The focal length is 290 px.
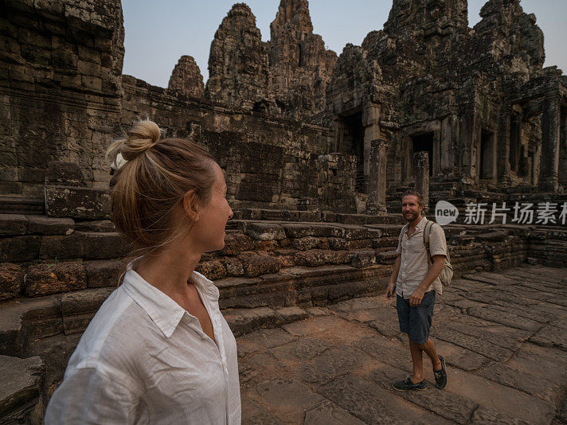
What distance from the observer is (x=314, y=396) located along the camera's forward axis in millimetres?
2334

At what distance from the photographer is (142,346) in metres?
0.71

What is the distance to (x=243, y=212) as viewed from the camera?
6953 mm

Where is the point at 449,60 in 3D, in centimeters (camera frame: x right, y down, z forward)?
(1108, -1010, 1920)

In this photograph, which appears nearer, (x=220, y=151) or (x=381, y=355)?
(x=381, y=355)

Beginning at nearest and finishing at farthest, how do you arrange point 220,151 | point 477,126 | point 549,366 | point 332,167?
point 549,366
point 220,151
point 332,167
point 477,126

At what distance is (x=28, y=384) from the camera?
1528 mm

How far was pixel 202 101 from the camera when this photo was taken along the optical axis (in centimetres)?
1187

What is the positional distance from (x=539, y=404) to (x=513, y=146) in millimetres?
21165

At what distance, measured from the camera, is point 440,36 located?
19532 millimetres

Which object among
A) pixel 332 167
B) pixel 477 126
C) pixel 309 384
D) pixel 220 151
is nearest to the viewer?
pixel 309 384

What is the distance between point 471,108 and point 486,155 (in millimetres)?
3881

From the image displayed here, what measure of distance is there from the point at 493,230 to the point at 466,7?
19194 mm

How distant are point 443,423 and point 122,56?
10.7 m

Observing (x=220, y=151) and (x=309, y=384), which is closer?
(x=309, y=384)

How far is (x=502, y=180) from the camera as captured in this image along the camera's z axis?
1721cm

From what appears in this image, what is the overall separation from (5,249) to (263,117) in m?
11.4

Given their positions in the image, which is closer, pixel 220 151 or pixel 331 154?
pixel 220 151

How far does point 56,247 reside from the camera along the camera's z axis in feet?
10.2

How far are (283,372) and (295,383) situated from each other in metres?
0.18

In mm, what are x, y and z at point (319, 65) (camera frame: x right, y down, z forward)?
(5255, -21134, 42104)

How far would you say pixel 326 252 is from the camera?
486 centimetres

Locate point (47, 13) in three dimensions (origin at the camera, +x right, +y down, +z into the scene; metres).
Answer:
(-4.17, -3.53, 5.34)
